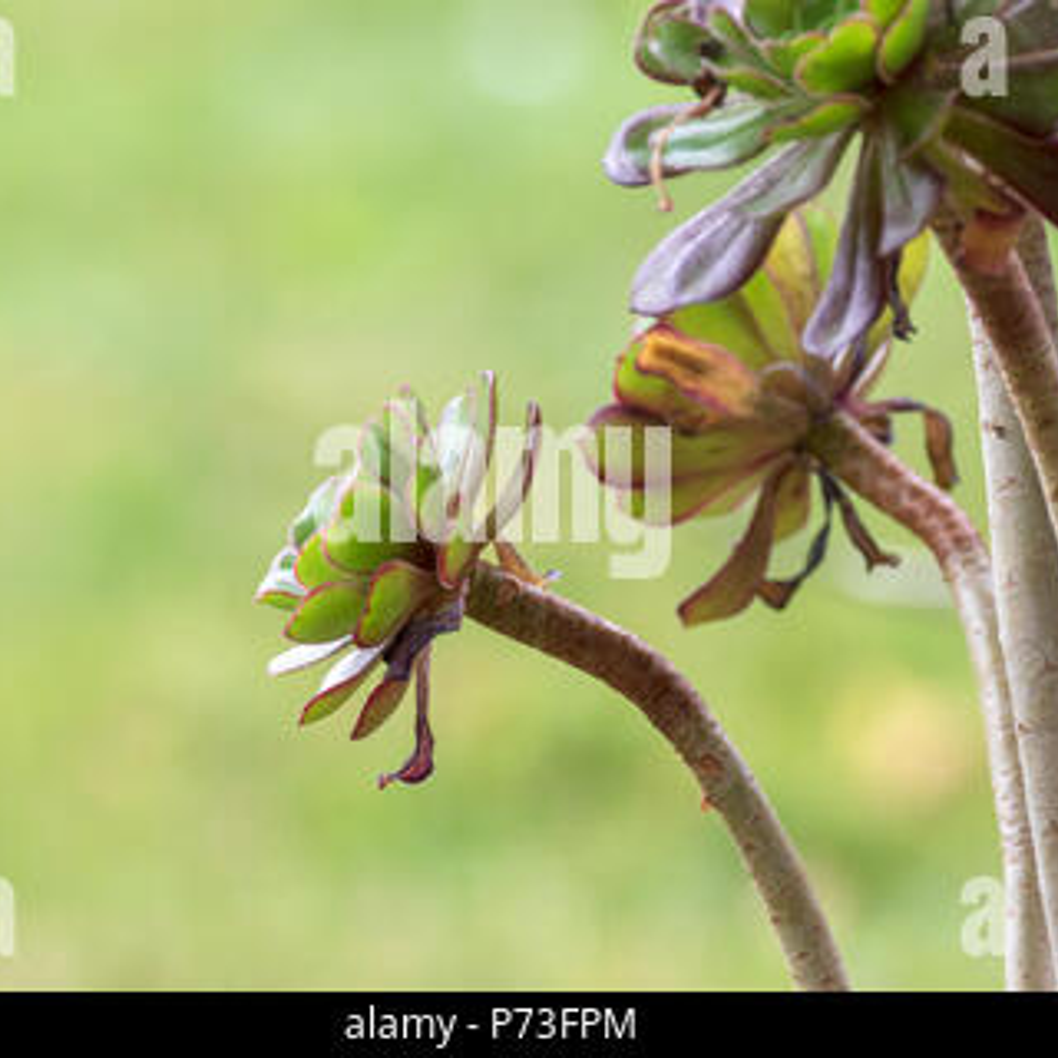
**Find the real distance, not the image one, between the succulent rosette @ (752, 414) and the fleshy green leaf @ (854, 269). In millimetres, please.**
Around 134 mm, point to point.

**Tell me the distance from the camera to the succulent rosette @ (752, 414). In millimetres, please.**
About 750 mm from the camera.

**Give an estimate of the distance between the pointed succulent leaf @ (686, 447) and point (676, 38). In millimetres, please.**
They're about 141 mm apart.

**What's the depth of the fleshy green leaf @ (854, 269) in this frame? In millimetres, please.**
Roughly 619 mm.

**What is the depth value of the pointed succulent leaf @ (686, 447)? In millimetres, please.**
The pointed succulent leaf @ (686, 447) sits about 754 mm away.

